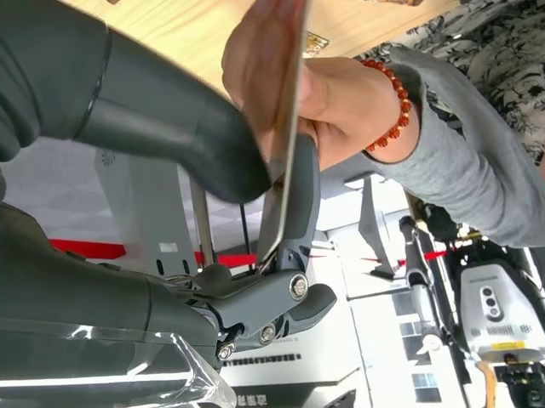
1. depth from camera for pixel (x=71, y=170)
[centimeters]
Pixel (x=71, y=170) sits about 250.2cm away.
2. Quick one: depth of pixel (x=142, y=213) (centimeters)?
Estimated at 111.3cm.
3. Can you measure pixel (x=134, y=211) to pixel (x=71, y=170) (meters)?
About 1.732m apart.
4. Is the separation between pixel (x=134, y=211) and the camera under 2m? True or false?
true
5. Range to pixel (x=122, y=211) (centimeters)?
It's 114.7cm away.
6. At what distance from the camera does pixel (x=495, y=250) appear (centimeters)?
I'd estimate 170.9cm.
